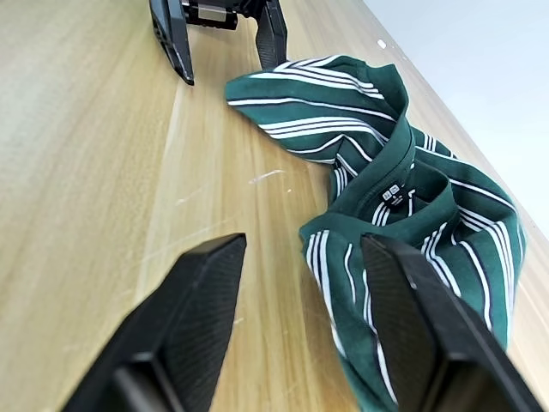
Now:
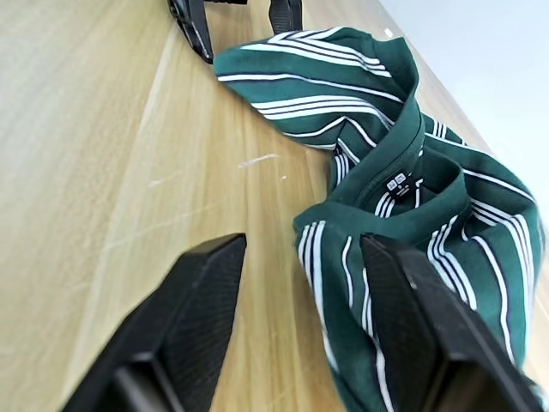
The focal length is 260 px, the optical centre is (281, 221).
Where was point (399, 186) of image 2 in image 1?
[393, 196]
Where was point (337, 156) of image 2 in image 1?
[336, 169]
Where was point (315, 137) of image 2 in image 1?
[316, 153]
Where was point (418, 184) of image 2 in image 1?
[410, 194]
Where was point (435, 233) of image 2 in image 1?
[427, 238]
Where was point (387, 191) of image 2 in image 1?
[382, 201]
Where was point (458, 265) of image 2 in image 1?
[446, 268]
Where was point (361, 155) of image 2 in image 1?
[359, 169]
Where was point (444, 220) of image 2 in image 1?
[435, 226]
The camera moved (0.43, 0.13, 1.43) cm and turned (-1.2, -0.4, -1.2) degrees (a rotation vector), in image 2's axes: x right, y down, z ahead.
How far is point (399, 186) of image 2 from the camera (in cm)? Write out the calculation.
In image 1: (393, 196)
Lens distortion: small
With the camera's turn undone = (393, 196) rotated by (1.2, 0.4, 1.2) degrees = (396, 193)
Parallax in y = 193 - 186 = 7 px, too small to triangulate
Depth ≈ 17.9 cm
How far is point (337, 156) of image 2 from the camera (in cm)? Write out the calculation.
In image 1: (336, 169)
Lens distortion: small
With the camera's turn undone = (336, 169) rotated by (1.2, 0.4, 1.2) degrees = (339, 164)
Parallax in y = 164 - 156 = 8 px, too small to triangulate
Depth ≈ 19.5 cm
